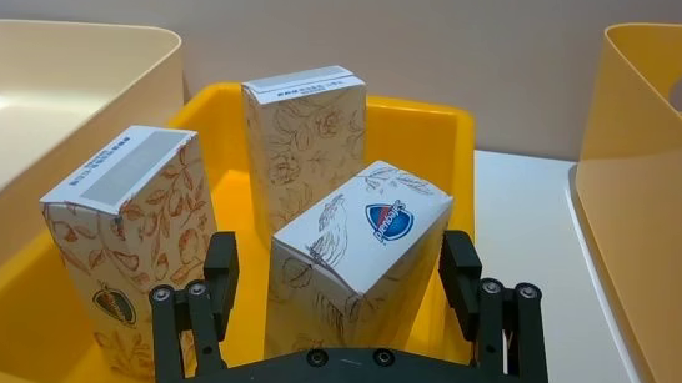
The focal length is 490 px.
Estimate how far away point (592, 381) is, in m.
0.230
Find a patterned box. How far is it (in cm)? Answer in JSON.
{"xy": [129, 218], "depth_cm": 17.5}
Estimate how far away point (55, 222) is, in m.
0.180
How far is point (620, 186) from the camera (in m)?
0.265
